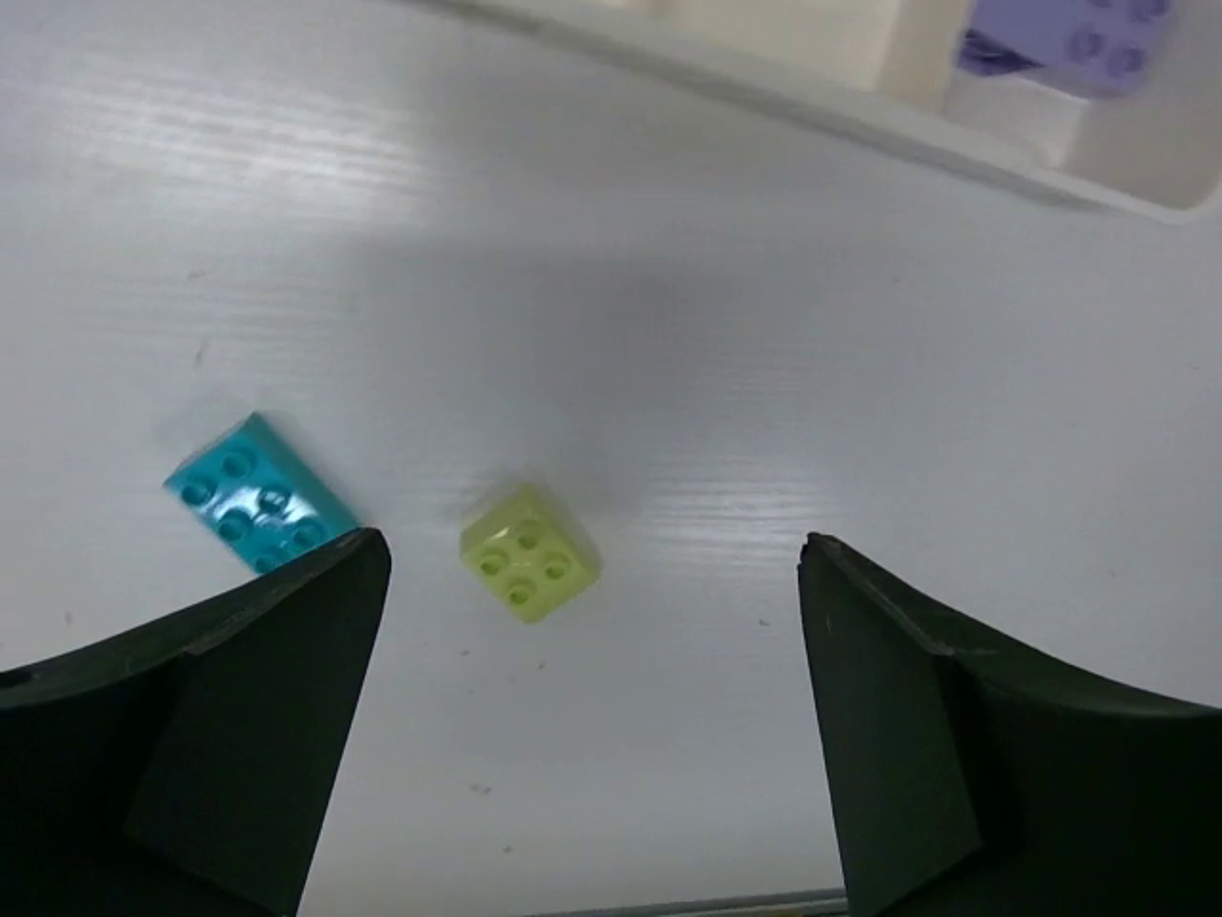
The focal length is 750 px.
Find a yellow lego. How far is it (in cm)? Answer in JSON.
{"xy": [531, 564], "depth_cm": 26.7}
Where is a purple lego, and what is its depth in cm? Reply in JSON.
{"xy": [1089, 46], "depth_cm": 23.0}
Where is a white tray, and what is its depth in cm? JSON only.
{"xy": [863, 67], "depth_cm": 24.1}
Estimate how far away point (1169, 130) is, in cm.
23.3
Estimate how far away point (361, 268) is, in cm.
23.8
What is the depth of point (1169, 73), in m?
0.237
